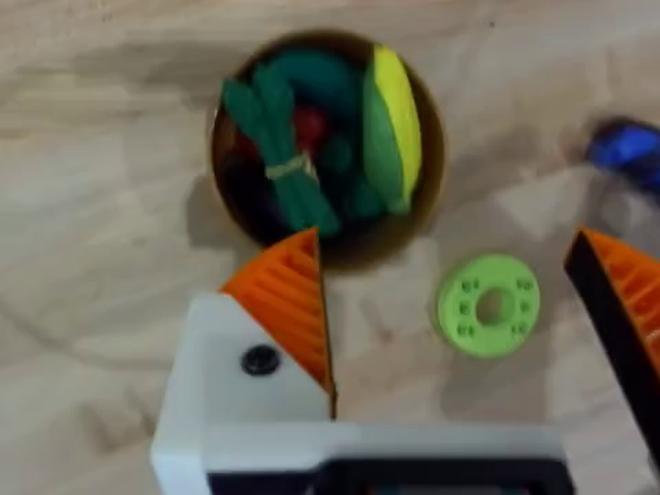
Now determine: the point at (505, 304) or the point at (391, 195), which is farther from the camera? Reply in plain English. In this photo, of the point at (505, 304) and the point at (391, 195), the more distant one is the point at (505, 304).
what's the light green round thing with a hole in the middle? It's a flat plastic-looking ring or disk with small markings or cutouts on its face.
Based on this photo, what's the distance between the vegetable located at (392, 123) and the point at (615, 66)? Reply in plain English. The estimated distance from the point at (615, 66) to the vegetable located at (392, 123) is 29.3 cm.
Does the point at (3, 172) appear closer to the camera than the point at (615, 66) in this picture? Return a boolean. true
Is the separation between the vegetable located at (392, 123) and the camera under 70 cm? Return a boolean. true
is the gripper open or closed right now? The gripper is open, with its two orange fingers spread apart.
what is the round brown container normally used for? holding food or small items
